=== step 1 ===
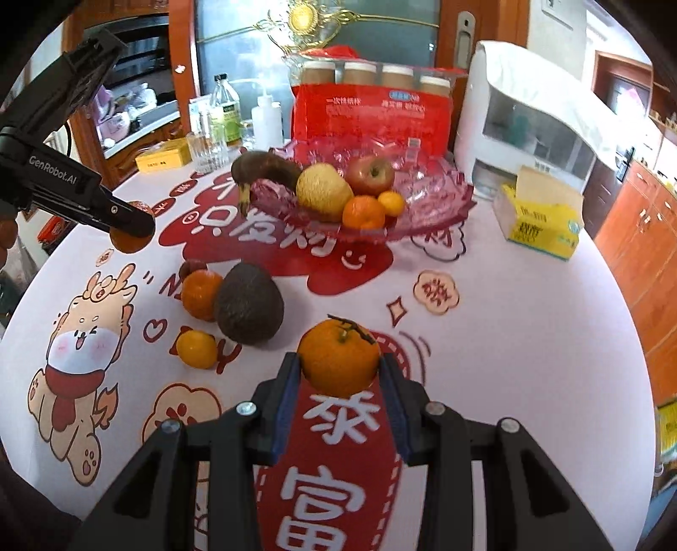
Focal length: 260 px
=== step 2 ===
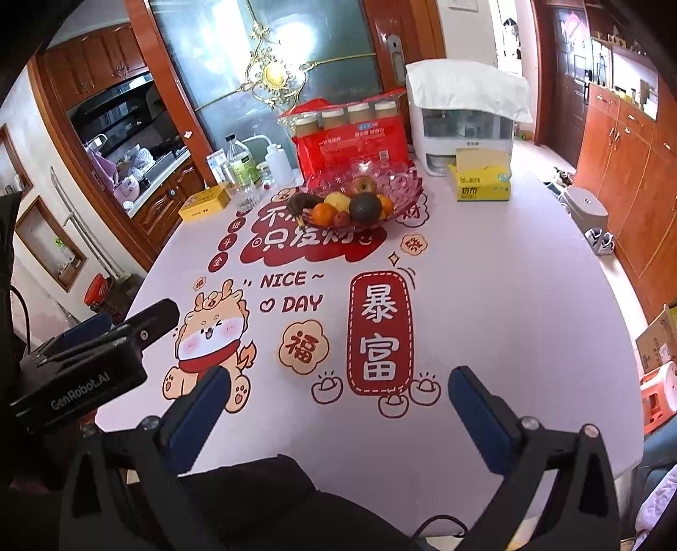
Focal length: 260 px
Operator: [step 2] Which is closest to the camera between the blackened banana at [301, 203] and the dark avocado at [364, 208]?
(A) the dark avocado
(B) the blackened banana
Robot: A
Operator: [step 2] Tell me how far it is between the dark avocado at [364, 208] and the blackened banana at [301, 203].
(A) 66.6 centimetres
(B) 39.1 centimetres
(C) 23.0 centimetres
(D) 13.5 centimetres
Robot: D
